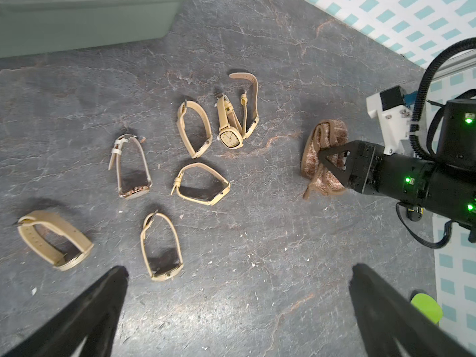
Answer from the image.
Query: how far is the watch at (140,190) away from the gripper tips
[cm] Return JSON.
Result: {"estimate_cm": 21.2}
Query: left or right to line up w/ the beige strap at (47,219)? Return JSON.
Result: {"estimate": "left"}
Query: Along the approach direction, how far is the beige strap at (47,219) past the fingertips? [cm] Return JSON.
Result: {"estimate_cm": 11.5}
